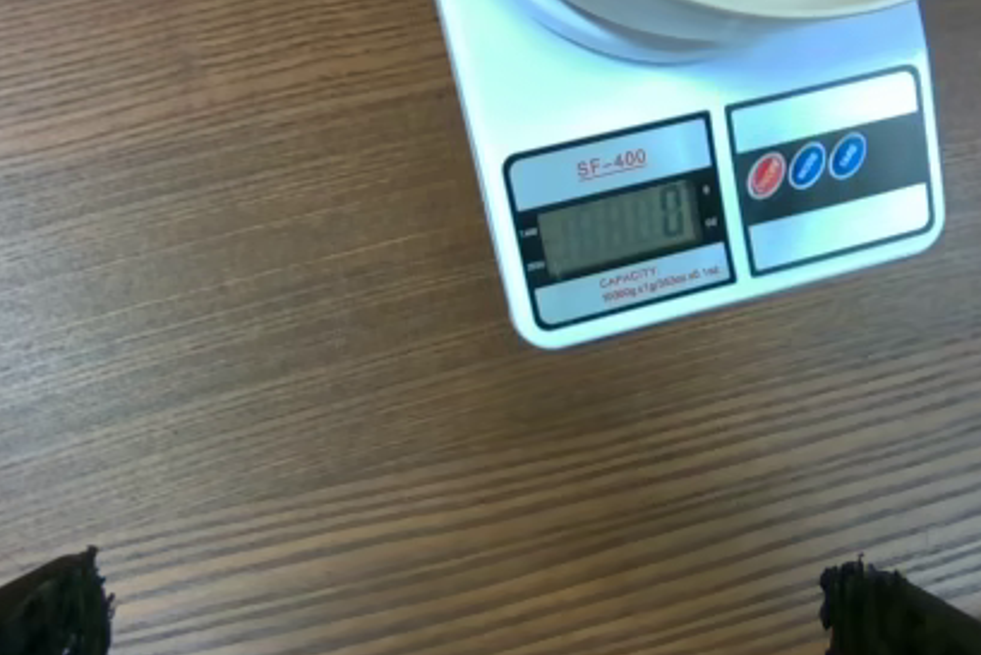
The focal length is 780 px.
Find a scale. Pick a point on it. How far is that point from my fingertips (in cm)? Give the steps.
Where the fingertips would meet: pixel (478, 604), depth: about 9.5 cm
Scale: pixel (706, 178), depth: about 24.5 cm
Ahead = object depth - fingertip depth = 24.5 - 9.5 = 15.0 cm
Right of the fingertips: about 7.0 cm
Down from the fingertips: about -8.1 cm
Distance = sqrt(ahead^2 + right^2 + down^2) = sqrt(15.0^2 + 7.0^2 + (-8.1)^2) = 18.4 cm
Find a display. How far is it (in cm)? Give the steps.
Pixel: (615, 229)
Opposite edges: (544, 246), (693, 209)
Size in the image = sqrt((693 - 544)^2 + (246 - 209)^2) = 154 px
Real size: about 4.9 cm
Distance = focal length * real size / size in the image = 780 * 4.9 / 154 = 24.8 cm
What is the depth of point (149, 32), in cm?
24.2
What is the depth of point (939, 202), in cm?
26.0
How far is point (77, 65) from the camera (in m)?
0.24
